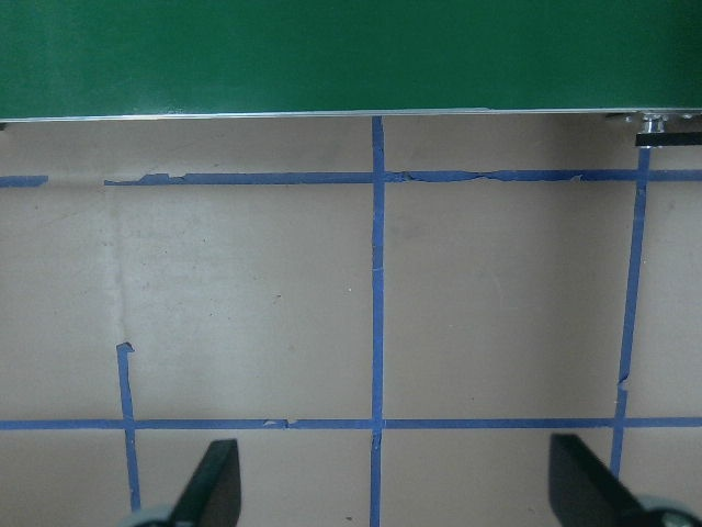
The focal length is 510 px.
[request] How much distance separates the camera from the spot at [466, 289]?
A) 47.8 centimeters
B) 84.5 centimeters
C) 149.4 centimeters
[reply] A
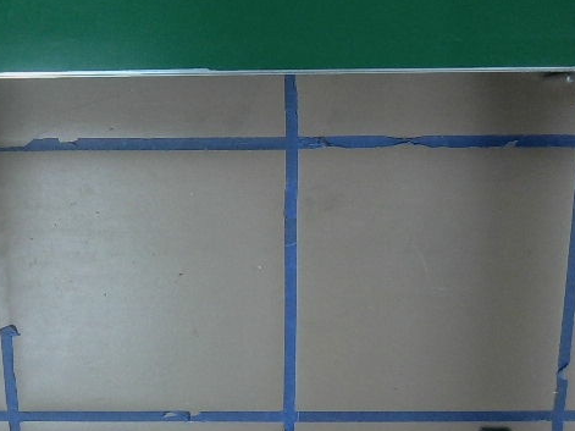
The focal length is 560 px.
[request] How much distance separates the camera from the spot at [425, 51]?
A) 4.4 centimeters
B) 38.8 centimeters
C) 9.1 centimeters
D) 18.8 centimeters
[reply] B
